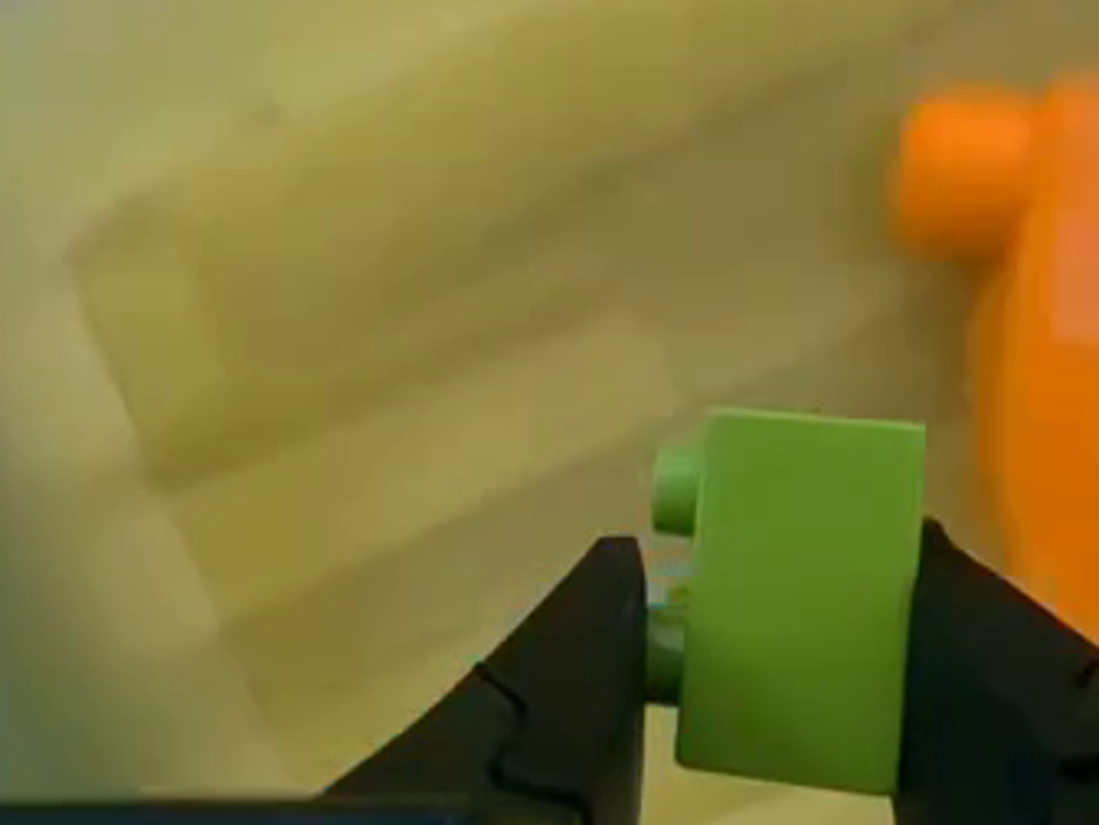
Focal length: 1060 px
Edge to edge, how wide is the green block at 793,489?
0.018 meters
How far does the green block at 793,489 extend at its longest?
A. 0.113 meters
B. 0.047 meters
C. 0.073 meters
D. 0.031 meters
D
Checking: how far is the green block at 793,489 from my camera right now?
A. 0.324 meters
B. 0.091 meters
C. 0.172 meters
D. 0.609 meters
B
